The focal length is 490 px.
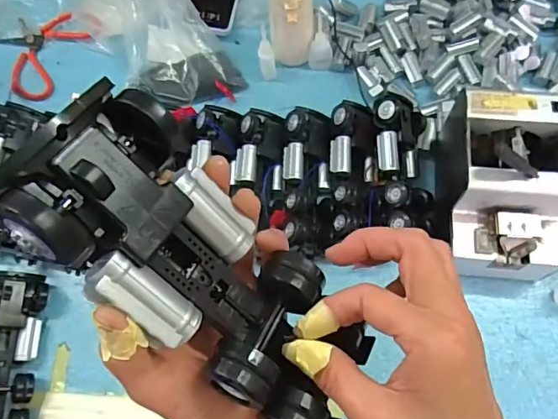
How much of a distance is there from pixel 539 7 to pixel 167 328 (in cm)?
74.5

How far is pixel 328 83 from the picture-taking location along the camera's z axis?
2.328 ft

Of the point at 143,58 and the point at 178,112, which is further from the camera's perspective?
the point at 143,58

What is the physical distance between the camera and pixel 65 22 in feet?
2.495

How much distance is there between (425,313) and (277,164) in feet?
1.498

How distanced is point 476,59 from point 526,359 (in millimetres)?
406

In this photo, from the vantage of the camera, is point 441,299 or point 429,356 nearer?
point 429,356

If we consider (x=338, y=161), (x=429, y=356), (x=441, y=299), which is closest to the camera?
(x=429, y=356)

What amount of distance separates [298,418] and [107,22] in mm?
701

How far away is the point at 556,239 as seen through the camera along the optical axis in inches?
20.68

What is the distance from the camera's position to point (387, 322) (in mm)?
211

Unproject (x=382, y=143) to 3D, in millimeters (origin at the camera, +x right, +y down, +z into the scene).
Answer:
(128, -82, 595)

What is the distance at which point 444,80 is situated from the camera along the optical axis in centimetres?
68.2

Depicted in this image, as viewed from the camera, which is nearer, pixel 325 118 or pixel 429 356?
pixel 429 356

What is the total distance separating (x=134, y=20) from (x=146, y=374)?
2.030 feet

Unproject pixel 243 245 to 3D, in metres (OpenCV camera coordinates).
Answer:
(-0.018, 0.018, 0.243)

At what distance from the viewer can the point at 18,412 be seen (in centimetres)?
55.4

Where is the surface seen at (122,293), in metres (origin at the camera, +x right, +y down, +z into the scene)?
(-0.064, 0.034, 0.201)

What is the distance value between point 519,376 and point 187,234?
1.615 feet

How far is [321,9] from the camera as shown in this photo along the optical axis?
2.331 feet

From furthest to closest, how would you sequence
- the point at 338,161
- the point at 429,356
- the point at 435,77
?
the point at 435,77, the point at 338,161, the point at 429,356

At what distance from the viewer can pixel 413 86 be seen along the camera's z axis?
68.6cm

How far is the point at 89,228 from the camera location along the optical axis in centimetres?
20.3
